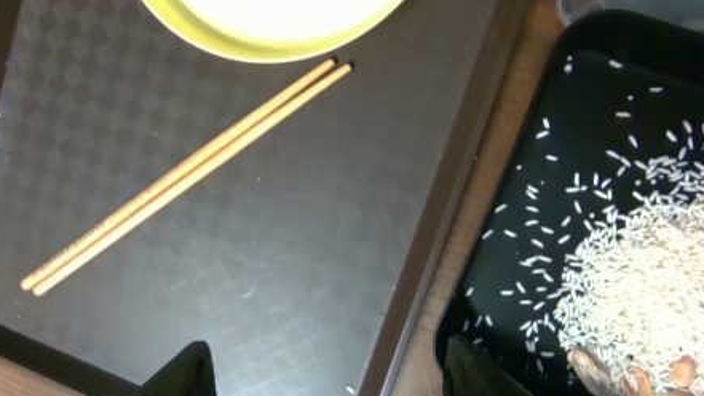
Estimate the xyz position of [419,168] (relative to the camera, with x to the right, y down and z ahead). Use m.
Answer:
(0.035, -0.016, 0.281)

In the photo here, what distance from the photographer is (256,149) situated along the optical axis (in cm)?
29.3

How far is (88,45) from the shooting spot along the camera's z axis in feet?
0.99

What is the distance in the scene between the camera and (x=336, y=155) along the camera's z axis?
0.29 meters

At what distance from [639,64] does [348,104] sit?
0.14m

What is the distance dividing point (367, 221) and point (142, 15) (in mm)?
178

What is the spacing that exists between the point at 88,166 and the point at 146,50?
0.262 feet

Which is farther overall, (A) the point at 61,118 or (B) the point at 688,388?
(A) the point at 61,118

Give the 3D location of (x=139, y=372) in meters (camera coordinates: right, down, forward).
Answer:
(-0.133, 0.109, 0.316)

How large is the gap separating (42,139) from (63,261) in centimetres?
7.7

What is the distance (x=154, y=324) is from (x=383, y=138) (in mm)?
180

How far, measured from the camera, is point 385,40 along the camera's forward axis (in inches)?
10.95

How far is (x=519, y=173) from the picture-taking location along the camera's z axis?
27.5 cm

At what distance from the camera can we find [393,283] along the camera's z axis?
0.29m

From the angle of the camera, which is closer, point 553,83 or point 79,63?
point 553,83

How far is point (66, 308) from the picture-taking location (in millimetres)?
319

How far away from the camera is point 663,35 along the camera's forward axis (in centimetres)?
23.2

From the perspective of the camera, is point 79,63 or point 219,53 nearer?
point 219,53

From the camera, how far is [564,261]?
276mm

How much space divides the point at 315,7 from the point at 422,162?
101mm

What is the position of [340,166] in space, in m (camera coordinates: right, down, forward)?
(-0.007, -0.017, 0.287)
